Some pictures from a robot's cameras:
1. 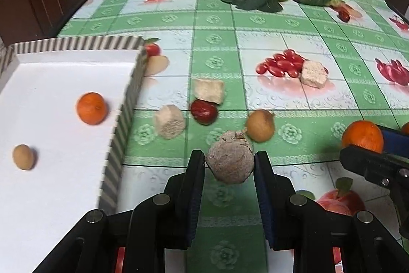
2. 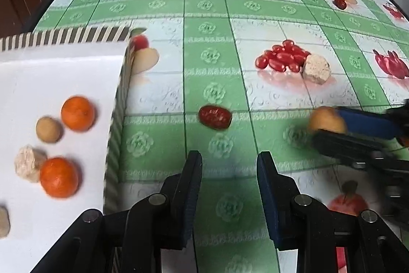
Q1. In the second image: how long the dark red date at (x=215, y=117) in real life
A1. About 29 millimetres.

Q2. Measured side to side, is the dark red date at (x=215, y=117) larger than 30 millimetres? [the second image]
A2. No.

